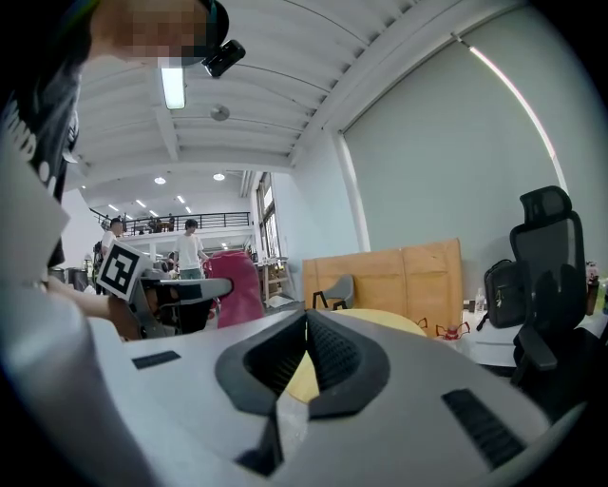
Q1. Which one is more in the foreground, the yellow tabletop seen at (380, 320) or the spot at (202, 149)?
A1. yellow tabletop seen at (380, 320)

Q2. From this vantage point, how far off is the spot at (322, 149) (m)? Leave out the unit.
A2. 1.789

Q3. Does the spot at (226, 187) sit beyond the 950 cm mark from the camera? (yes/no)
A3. no

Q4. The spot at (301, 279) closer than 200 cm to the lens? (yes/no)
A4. no

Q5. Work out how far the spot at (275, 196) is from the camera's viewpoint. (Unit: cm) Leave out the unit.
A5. 358.7

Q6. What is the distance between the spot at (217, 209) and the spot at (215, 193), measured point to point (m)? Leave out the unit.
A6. 0.756

